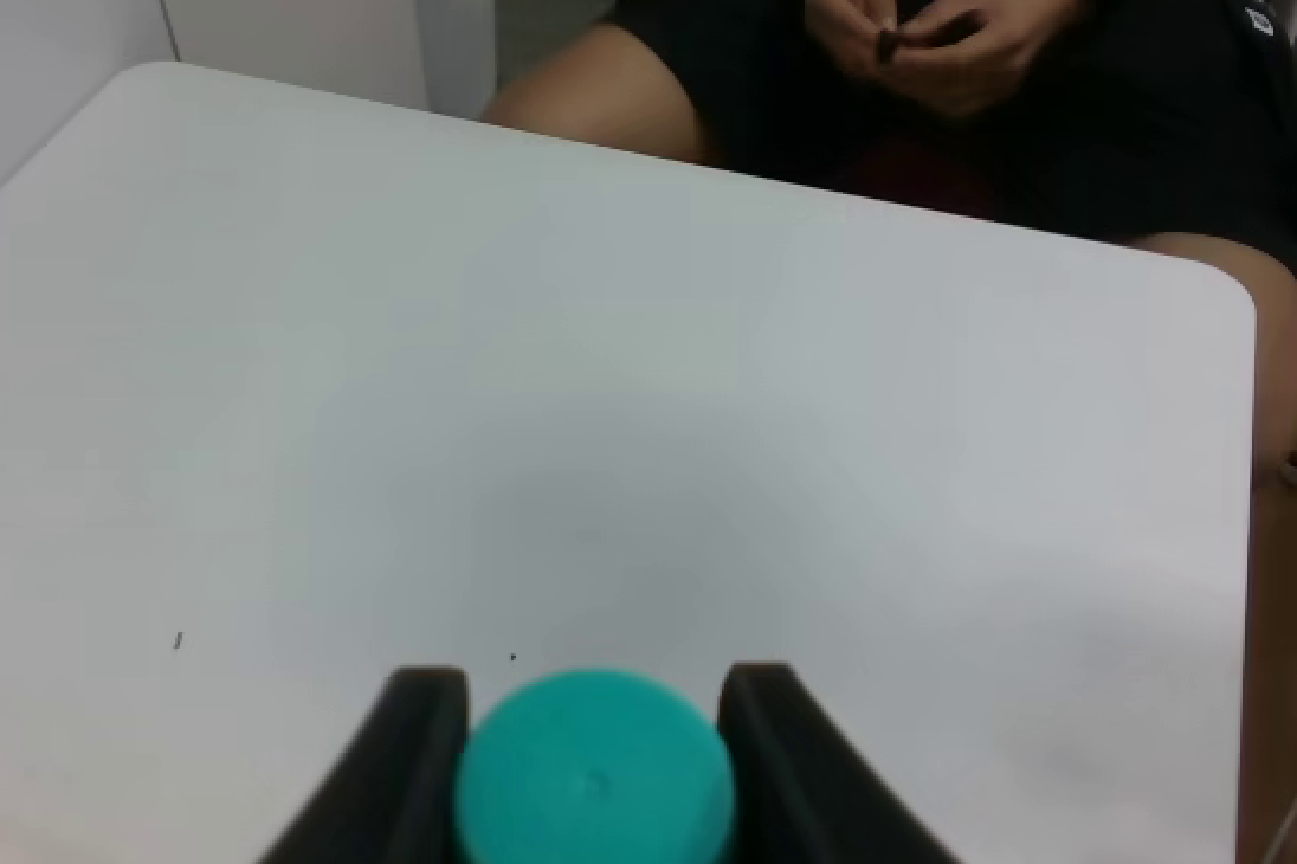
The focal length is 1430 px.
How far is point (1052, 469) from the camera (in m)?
0.57
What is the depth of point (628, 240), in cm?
67.5
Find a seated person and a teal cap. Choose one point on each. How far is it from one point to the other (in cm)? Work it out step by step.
Seated person: pixel (919, 34), depth ≈ 85.2 cm
Teal cap: pixel (597, 813), depth ≈ 9.5 cm
Difference in the image plane ≈ 33.1 cm
Depth difference = 85.2 − 9.5 = 75.7 cm
Straight-line distance = √(difference in the image plane² + depth difference²) = √(33.1² + 75.7²) = 82.6 cm
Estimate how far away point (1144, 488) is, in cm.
56.6
